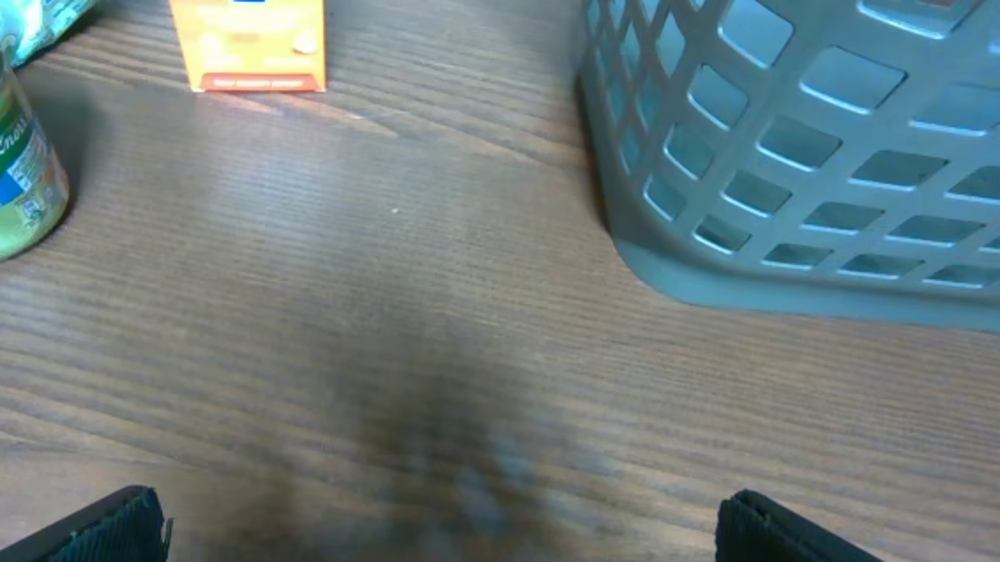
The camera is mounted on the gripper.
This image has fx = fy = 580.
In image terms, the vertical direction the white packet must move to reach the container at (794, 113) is down.
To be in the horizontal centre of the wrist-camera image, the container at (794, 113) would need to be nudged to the left.
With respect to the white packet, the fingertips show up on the right side of the frame.
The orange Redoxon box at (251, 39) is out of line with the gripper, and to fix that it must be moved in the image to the right.
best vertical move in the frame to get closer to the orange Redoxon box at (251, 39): up
